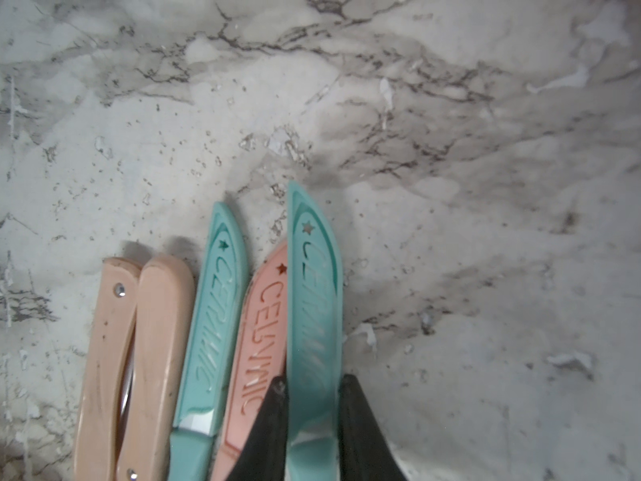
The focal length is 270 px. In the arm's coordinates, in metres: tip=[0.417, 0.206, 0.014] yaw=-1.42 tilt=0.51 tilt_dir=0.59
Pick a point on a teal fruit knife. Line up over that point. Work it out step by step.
Teal fruit knife: at (313, 312)
Spot straight below the gripper: (308, 392)
Error right in the image ≈ 0.003 m
Error up in the image ≈ 0.029 m
Image right, in the arm's axes = (cos(yaw), sin(yaw)) = (cos(-1.42), sin(-1.42)) = (0.150, -0.989)
Image up, in the arm's axes = (-sin(yaw), cos(yaw)) = (0.989, 0.150)
Move = error right × image right + error up × image up = 0.003 × (0.150, -0.989) + 0.029 × (0.989, 0.150) = (0.029, 0.001) m
Goal = tip + move = (0.417, 0.206) + (0.029, 0.001) = (0.446, 0.207) m
Distance to move = √(0.029² + 0.001²) = 0.029 m
Already lined up (within 0.02 m)? 0.029 ≥ 0.02, so no
